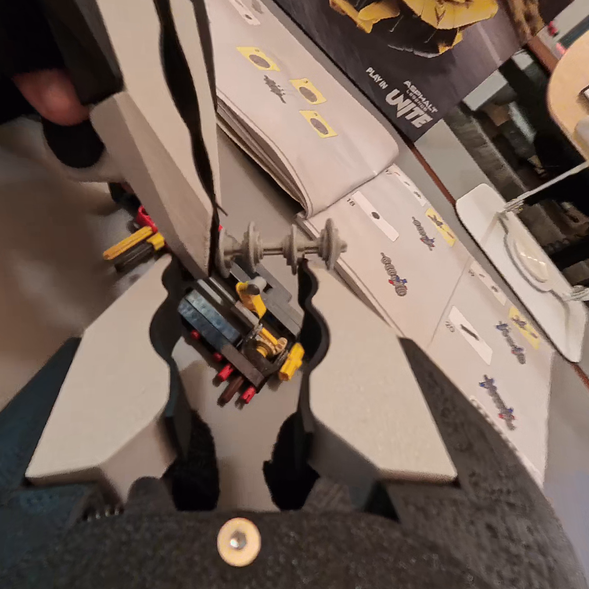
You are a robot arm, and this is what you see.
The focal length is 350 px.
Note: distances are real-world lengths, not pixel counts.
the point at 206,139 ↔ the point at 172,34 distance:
3.4 cm.
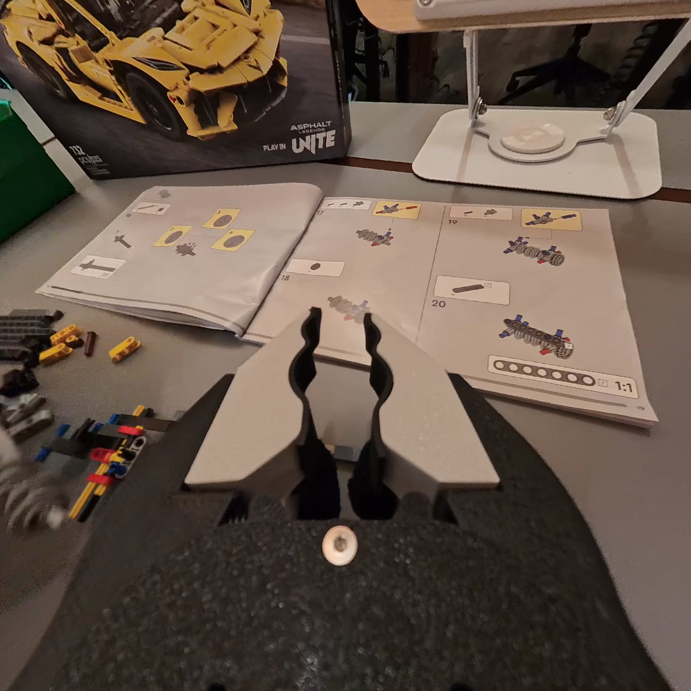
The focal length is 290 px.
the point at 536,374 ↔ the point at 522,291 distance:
7.0 cm.
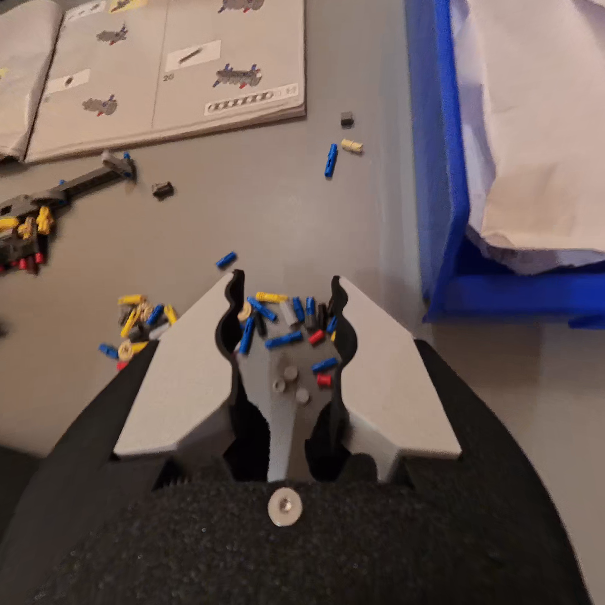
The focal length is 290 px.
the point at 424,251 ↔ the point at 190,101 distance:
23.2 cm.
